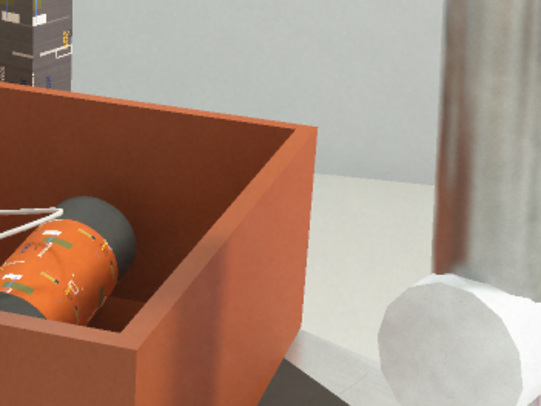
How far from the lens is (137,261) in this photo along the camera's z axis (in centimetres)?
106.5

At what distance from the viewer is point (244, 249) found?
0.825 m

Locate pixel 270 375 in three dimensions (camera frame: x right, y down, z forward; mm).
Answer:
(0, 128, 969)

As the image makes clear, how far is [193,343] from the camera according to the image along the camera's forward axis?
2.426 ft

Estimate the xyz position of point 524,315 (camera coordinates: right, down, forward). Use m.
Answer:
(0.145, 0.064, 0.746)

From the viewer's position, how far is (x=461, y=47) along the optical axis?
0.721m

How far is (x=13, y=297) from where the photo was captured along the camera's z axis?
88.6cm

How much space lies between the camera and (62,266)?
0.933 meters

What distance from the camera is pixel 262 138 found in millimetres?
1001

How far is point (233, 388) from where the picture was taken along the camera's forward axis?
856 mm

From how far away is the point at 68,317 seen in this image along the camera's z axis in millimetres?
913
